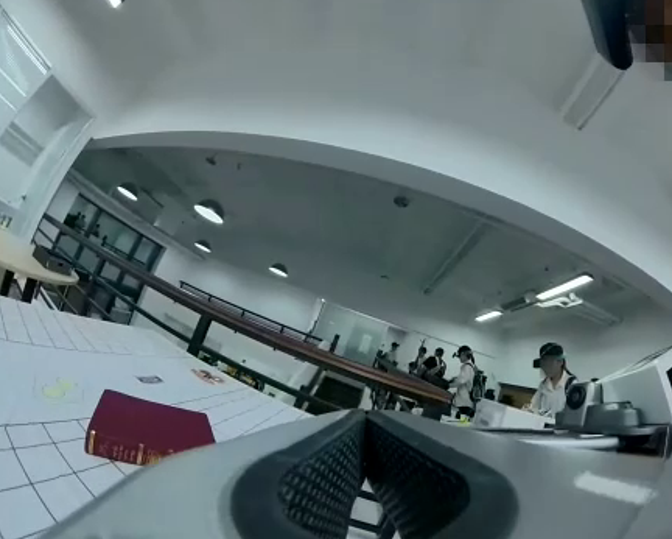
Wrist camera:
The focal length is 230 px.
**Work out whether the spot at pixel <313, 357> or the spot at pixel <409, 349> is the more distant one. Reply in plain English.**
Comparing how far the spot at pixel <313, 357> and the spot at pixel <409, 349> are from the camera, the farther is the spot at pixel <409, 349>.

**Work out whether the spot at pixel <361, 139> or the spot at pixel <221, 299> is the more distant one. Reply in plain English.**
Comparing how far the spot at pixel <361, 139> and the spot at pixel <221, 299> are from the camera, the farther is the spot at pixel <221, 299>.

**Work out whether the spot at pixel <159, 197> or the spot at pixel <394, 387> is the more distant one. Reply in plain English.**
Comparing how far the spot at pixel <159, 197> and the spot at pixel <394, 387> are from the camera, the farther is the spot at pixel <159, 197>.

